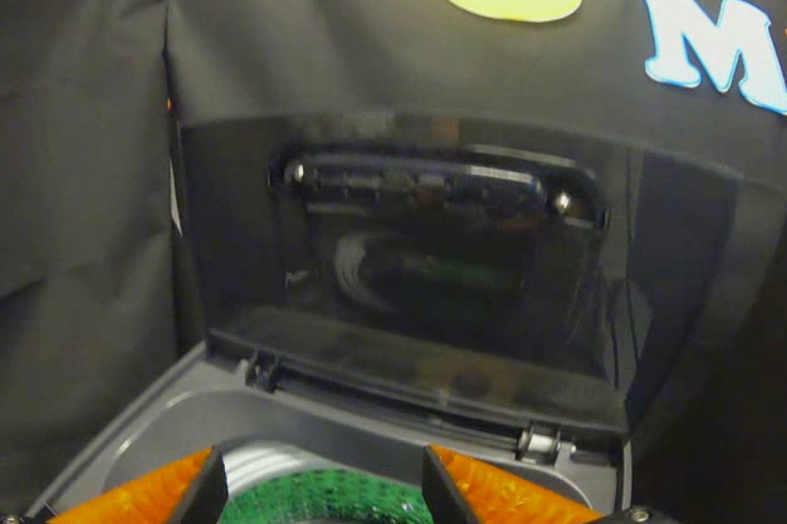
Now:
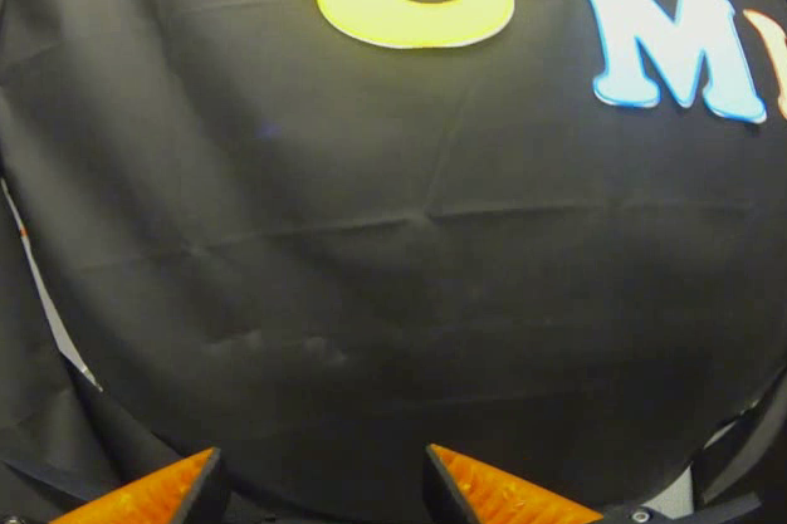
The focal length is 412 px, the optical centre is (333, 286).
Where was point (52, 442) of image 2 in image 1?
[131, 281]
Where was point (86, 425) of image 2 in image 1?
[169, 270]
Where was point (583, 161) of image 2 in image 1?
[631, 120]
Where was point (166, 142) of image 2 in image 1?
[305, 56]
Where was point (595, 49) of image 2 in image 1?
[647, 38]
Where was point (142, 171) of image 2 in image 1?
[282, 74]
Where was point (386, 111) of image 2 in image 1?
[478, 59]
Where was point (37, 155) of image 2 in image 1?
[197, 49]
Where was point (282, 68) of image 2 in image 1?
[403, 18]
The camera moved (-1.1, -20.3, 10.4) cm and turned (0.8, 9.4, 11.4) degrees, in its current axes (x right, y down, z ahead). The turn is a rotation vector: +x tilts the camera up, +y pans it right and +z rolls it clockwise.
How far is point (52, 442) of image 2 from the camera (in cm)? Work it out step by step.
Same point in image 1: (131, 281)
Lens distortion: too large to triangulate
Depth by eye: about 49.9 cm
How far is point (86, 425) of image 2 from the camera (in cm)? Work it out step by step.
Same point in image 1: (169, 270)
Lens distortion: too large to triangulate
Depth by eye: about 55.6 cm
